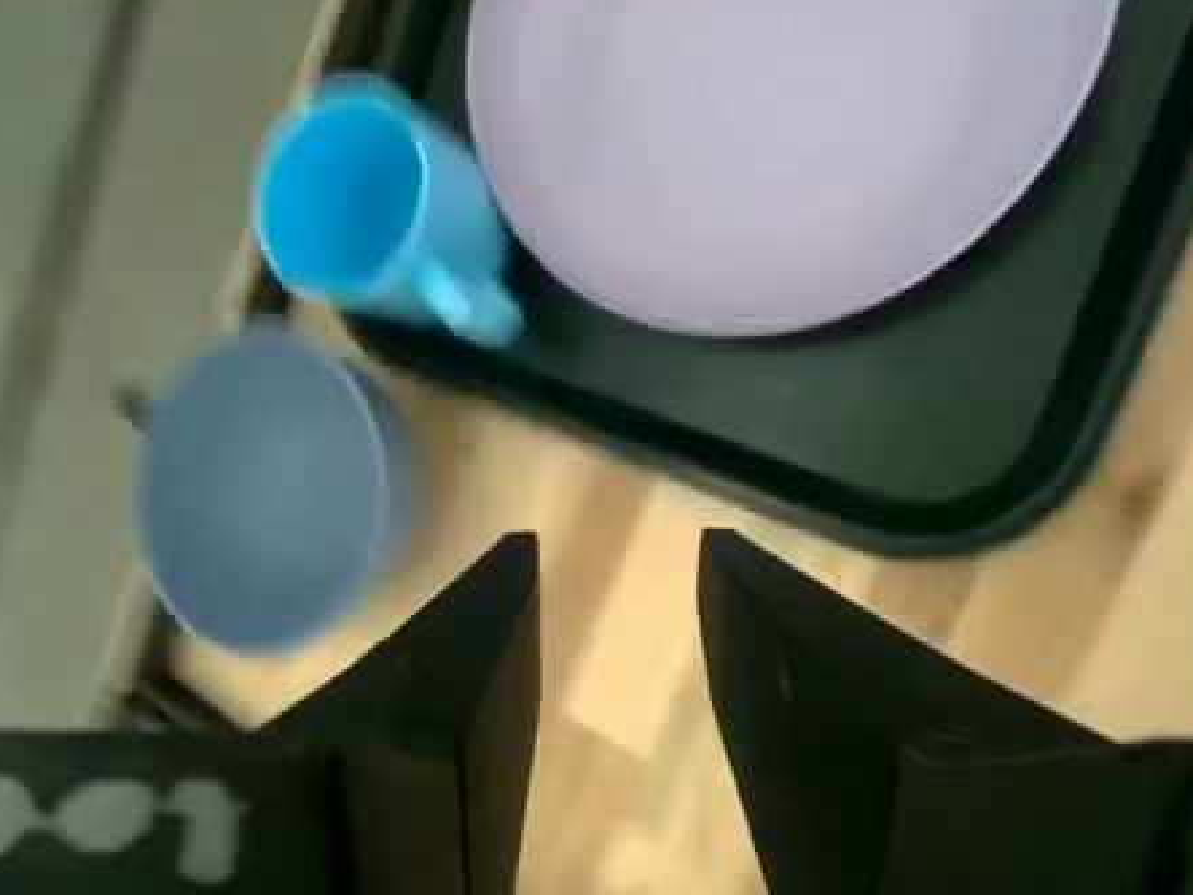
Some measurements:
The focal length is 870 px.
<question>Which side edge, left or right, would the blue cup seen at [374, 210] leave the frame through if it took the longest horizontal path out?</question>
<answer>right</answer>
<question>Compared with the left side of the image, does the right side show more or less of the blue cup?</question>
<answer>less</answer>
